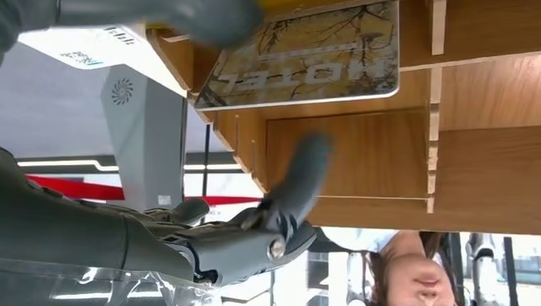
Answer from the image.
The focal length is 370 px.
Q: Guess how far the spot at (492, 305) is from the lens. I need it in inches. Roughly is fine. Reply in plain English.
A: The distance between the lens and the spot at (492, 305) is 69 in.
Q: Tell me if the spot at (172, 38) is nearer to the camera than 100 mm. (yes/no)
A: No.
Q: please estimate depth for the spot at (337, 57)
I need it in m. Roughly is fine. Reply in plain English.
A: In this image, the depth of the spot at (337, 57) is roughly 0.10 m.
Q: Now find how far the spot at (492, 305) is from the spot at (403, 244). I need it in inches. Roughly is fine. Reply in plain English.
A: Measured in 3D, the distance from the spot at (403, 244) to the spot at (492, 305) is 46 in.
